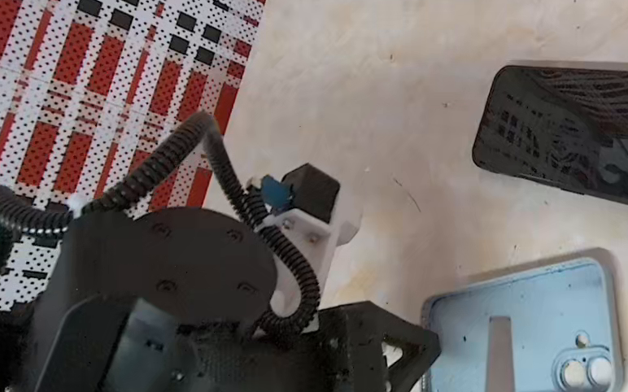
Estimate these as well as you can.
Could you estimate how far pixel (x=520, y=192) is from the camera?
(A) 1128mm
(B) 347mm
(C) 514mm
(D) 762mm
B

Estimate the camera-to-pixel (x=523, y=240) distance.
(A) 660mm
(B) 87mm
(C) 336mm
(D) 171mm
C

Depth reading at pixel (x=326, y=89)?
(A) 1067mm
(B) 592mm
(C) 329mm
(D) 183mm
B

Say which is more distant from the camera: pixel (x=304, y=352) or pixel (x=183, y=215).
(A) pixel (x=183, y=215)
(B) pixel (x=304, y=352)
B

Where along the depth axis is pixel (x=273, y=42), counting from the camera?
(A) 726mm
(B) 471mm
A

